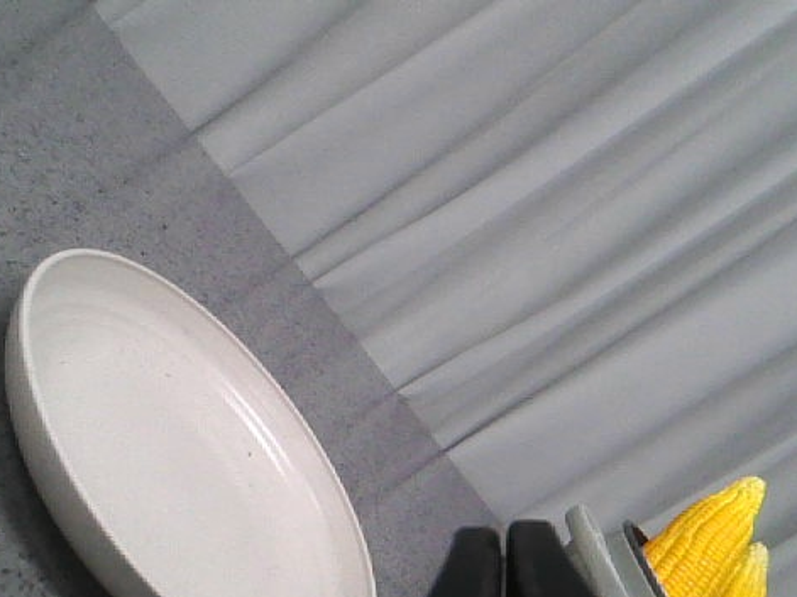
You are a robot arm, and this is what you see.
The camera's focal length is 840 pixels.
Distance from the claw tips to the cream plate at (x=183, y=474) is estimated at 10 inches.
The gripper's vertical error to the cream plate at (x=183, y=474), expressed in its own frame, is 4 inches down.
